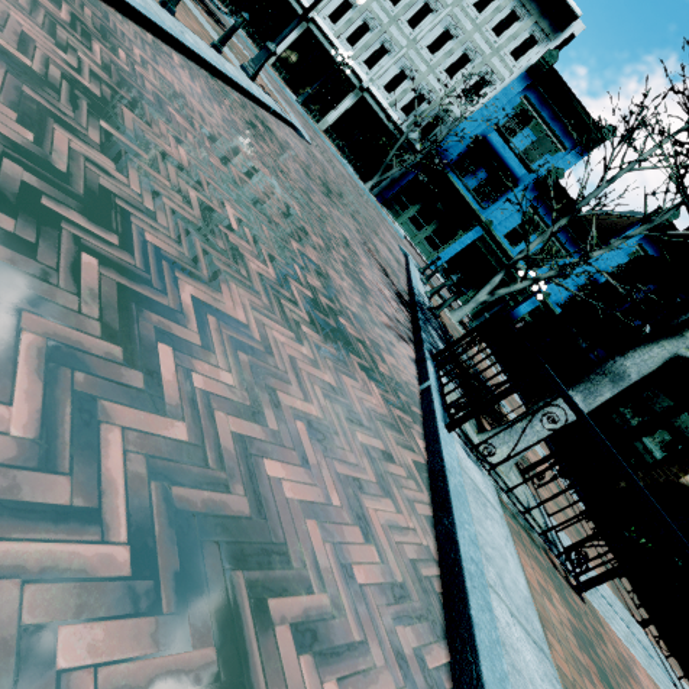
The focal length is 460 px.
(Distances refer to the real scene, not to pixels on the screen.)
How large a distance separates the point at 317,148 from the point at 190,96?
477 inches

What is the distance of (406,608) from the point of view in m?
2.25

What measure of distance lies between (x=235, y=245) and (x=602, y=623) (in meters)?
5.03

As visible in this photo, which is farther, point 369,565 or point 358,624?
point 369,565

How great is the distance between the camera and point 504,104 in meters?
24.9

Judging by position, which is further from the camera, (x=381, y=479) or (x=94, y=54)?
(x=94, y=54)

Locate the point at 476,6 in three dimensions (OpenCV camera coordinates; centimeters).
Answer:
(705, -1815, 2396)

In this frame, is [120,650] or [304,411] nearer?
[120,650]

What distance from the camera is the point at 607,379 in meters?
5.05

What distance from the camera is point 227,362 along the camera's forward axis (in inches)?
86.1

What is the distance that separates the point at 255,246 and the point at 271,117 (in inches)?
316

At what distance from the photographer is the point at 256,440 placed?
79.2 inches

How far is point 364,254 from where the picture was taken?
8.54 meters

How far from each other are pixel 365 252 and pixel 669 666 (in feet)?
23.5

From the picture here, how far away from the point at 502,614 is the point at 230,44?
14.5 meters

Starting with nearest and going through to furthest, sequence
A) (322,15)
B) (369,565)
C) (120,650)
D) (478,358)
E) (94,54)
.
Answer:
1. (120,650)
2. (369,565)
3. (94,54)
4. (478,358)
5. (322,15)

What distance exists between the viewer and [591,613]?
4905mm

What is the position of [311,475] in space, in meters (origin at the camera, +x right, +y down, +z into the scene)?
(-0.16, 0.60, 2.23)

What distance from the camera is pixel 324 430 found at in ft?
8.67

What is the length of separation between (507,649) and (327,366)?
1.80 m

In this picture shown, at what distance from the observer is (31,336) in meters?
1.31

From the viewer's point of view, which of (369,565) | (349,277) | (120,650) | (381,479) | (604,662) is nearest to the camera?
(120,650)

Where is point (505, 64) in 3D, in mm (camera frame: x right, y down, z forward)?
(8623, -15140, 24529)
